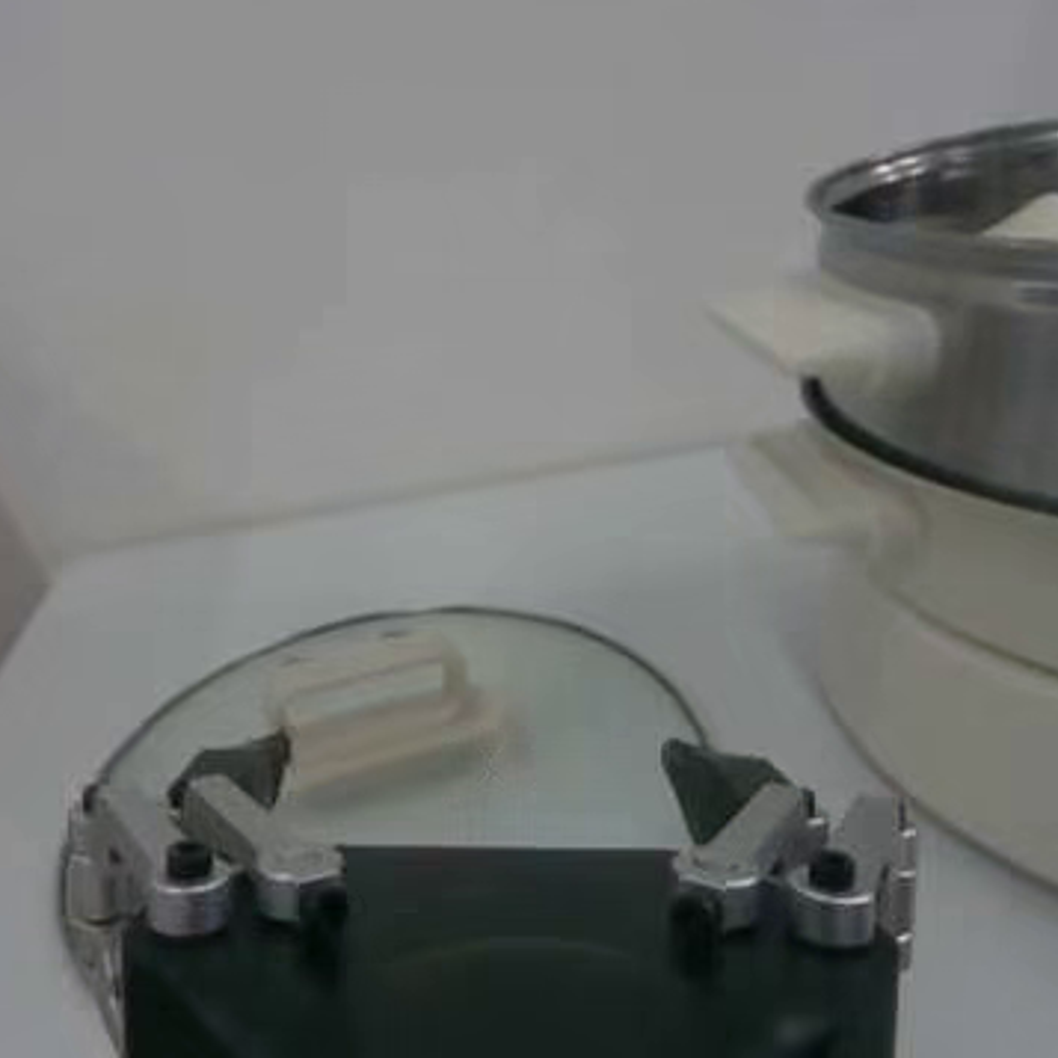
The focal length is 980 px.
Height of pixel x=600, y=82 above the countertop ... 25 cm.
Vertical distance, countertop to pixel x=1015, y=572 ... 13 cm.
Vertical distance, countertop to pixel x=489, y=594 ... 0 cm.
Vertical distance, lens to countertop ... 30 cm.
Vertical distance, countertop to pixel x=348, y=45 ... 29 cm.
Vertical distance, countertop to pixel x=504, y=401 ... 6 cm.
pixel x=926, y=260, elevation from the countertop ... 21 cm.
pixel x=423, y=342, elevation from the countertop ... 11 cm.
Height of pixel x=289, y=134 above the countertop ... 25 cm.
